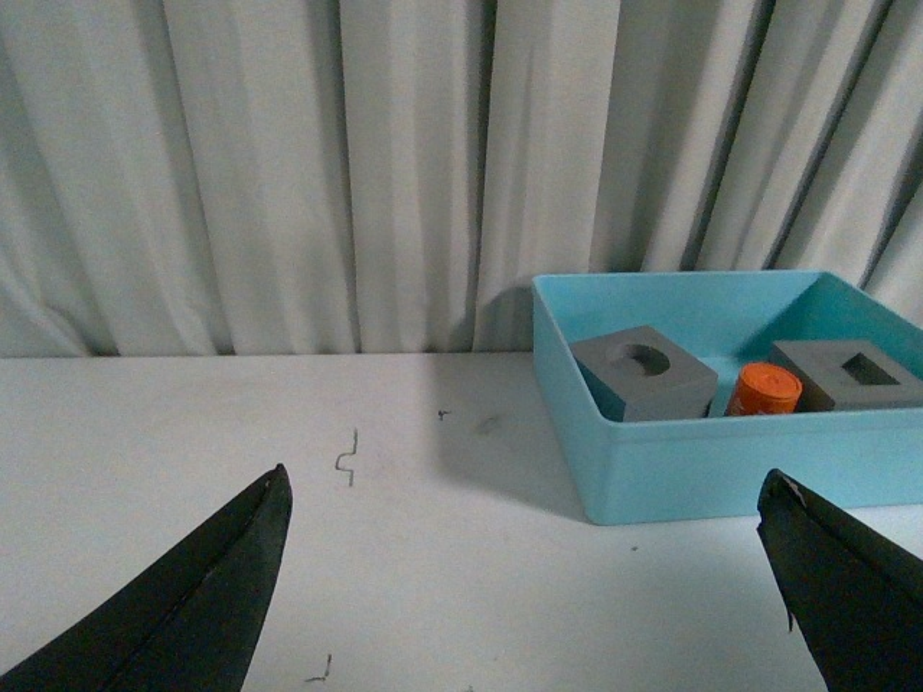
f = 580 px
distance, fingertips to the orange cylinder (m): 0.398
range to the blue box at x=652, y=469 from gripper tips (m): 0.312
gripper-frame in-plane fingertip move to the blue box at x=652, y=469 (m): 0.120 right / 0.189 down
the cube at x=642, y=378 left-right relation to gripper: right
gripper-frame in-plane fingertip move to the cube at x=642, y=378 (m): 0.132 right / 0.169 down
